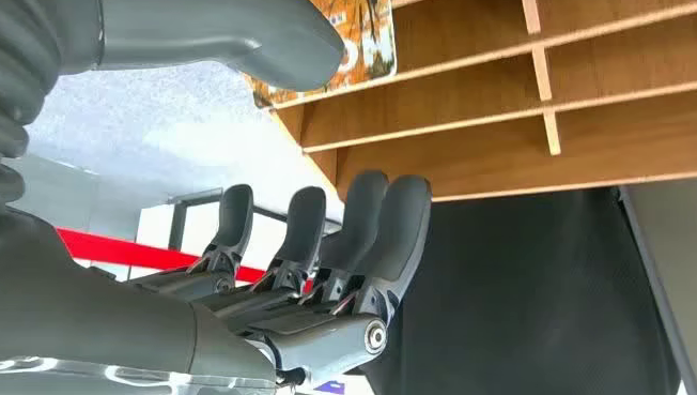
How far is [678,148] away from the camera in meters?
0.158

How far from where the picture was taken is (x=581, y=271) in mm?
473

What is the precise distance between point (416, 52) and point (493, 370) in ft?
1.314

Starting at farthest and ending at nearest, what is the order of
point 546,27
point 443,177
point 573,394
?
1. point 573,394
2. point 443,177
3. point 546,27

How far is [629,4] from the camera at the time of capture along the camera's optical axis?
13.1 cm

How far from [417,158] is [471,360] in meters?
0.345

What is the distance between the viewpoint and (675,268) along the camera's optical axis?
6.39 inches

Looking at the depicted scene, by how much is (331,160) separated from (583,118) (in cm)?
10.4

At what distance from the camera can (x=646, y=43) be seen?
149 mm

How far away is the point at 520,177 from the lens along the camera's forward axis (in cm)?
18.1

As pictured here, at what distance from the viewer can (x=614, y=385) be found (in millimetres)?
448

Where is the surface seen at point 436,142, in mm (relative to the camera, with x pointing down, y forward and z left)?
(-23, 205, -37)

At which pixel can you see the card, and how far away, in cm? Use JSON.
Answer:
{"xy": [357, 17], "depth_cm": 15.0}

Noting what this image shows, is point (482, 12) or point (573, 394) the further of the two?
point (573, 394)

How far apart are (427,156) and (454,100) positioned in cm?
3.5

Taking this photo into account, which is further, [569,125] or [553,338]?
[553,338]

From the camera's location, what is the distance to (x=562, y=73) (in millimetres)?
159

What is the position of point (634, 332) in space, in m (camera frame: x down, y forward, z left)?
(0.130, 0.460, -0.275)
